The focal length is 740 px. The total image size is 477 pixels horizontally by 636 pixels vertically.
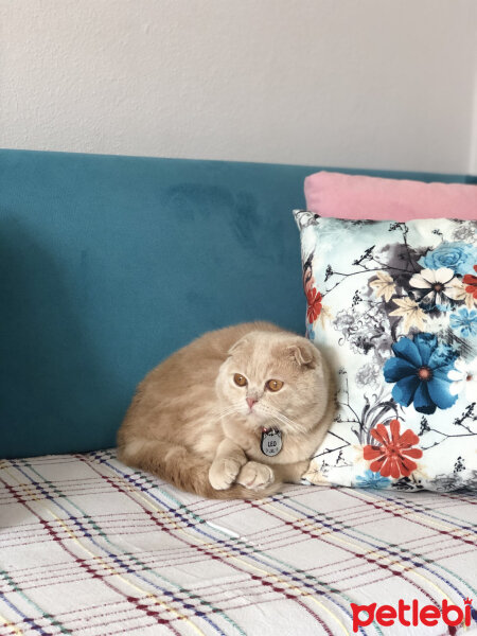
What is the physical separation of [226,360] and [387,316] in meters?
0.29

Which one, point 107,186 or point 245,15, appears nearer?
point 107,186

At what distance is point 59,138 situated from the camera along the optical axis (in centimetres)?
161

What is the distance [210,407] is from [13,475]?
364 mm

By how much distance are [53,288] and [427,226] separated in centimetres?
71

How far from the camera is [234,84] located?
72.4 inches

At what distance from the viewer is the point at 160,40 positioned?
171 centimetres

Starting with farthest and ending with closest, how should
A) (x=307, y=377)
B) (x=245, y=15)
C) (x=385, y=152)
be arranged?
(x=385, y=152)
(x=245, y=15)
(x=307, y=377)

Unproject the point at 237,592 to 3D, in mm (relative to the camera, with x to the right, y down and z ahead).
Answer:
(-1, 335, 900)

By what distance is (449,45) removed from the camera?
7.32 feet

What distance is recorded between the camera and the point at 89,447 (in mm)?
1464

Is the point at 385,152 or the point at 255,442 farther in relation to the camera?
the point at 385,152

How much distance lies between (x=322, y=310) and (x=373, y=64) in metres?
1.05

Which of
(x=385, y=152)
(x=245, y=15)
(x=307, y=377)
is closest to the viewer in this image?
(x=307, y=377)

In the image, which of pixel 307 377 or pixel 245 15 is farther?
pixel 245 15

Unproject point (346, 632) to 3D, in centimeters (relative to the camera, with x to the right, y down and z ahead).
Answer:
(12, 36, 85)

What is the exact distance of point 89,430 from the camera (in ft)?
4.75

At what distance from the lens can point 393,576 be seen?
37.8 inches

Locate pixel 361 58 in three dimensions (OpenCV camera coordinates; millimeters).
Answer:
(345, -723, 2055)

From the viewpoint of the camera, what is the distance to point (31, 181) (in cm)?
140

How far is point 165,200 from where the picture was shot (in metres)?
1.52

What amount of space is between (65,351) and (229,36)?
35.6 inches

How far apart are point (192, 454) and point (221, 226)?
0.52 metres
